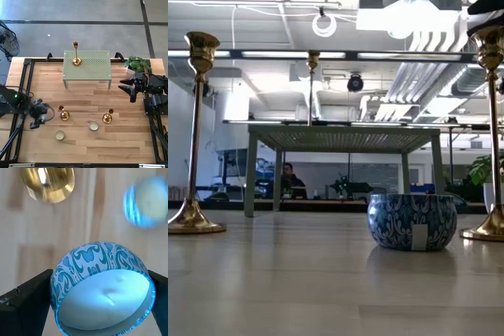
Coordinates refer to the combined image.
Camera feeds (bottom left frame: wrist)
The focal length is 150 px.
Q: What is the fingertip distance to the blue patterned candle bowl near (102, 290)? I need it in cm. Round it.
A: 2 cm
